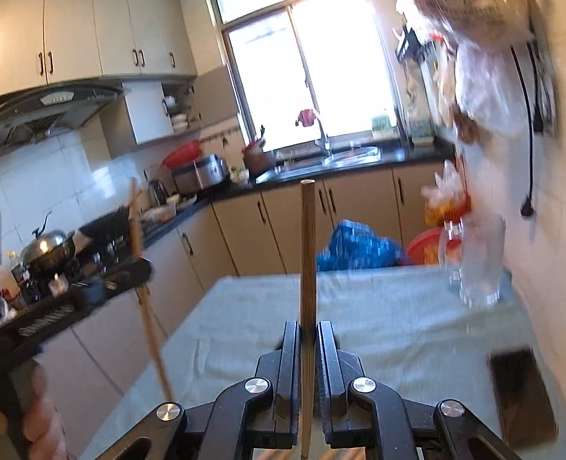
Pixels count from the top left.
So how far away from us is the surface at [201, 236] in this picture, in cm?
approximately 163.8 centimeters

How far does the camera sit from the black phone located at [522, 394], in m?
approximately 0.217 meters

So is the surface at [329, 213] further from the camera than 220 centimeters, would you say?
no

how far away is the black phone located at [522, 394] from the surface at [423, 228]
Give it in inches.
approximately 50.2 inches

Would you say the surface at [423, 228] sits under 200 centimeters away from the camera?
yes

